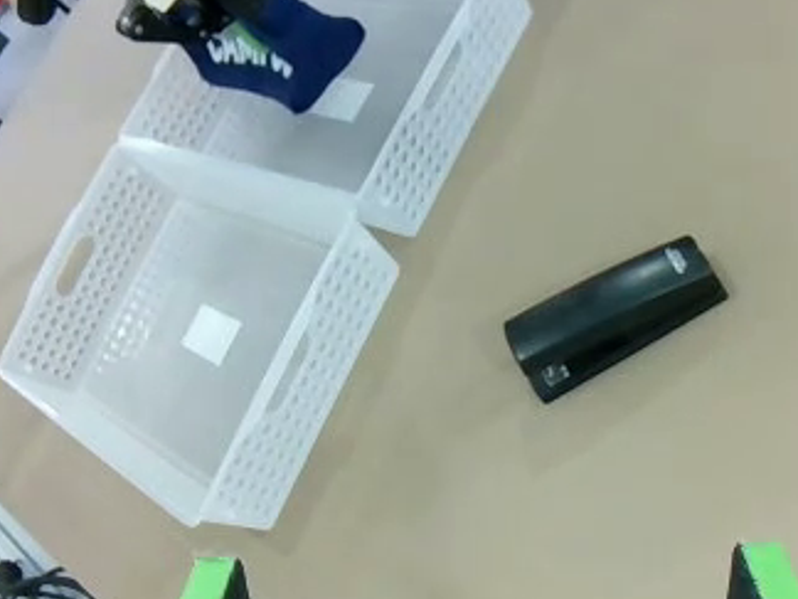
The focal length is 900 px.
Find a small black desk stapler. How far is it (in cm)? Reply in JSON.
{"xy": [616, 319], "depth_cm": 45.7}
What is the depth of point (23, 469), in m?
0.704
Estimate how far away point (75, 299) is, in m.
0.682
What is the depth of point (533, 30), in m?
0.613
